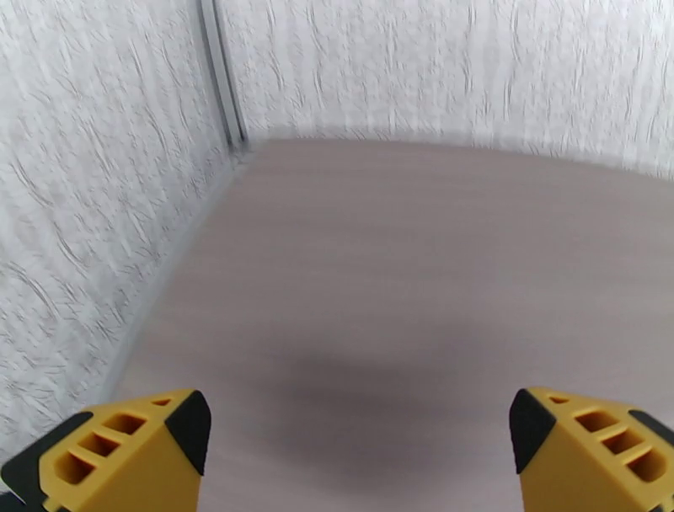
Input: Which is at less depth: the surface at column 296, row 58 or the surface at column 267, row 224?
Output: the surface at column 267, row 224
Input: Can you tell how far the surface at column 525, row 377 is from the camera?
Output: 0.207 m
Input: I'm wondering how far the surface at column 107, row 163 is from the surface at column 573, row 34.
Output: 0.533 m
Input: What's the straight distance from the surface at column 267, row 224 over to the surface at column 259, row 226?
Output: 0.008 m
Input: Say the depth of the surface at column 259, row 226.
Output: 0.332 m
Input: Could you estimate how far the surface at column 573, row 34 is from the camera?
Output: 0.294 m
